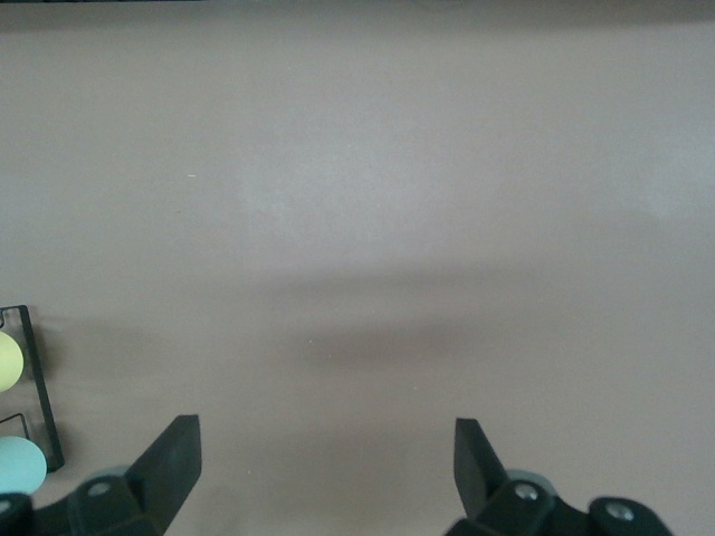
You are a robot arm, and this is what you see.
**At what distance from the camera does point (351, 496) appear in meters? Reply in plain English.**
Point (351, 496) appears at a camera distance of 0.596 m.

**For this image, determine the depth of point (351, 230). Measure in meters. Reply in plain English.**
Looking through the camera, point (351, 230) is about 0.558 m away.

**Tell me the distance from the viewpoint to point (369, 495). Measure in meters. Reply in plain English.**
The depth of point (369, 495) is 0.596 m.

**Taking depth into account, what's the distance between point (351, 230) and point (549, 217) in meters? Reply in plain English.**
The distance from point (351, 230) to point (549, 217) is 0.259 m.

**what's the real distance point (351, 496) to point (256, 200)
Measure in meters. Reply in plain English.**
From point (351, 496) to point (256, 200) it is 0.423 m.

**Depth of point (384, 364) from the viewer in meters? Reply in plain English.**
Point (384, 364) appears at a camera distance of 0.578 m.

**What's the camera depth reading for point (2, 260) in meters? Reply in plain English.**
The depth of point (2, 260) is 0.552 m.

